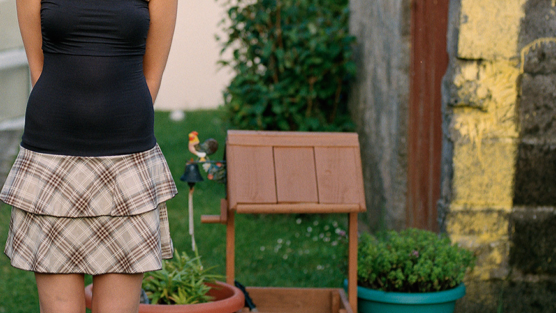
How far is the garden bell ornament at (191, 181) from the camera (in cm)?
453.5
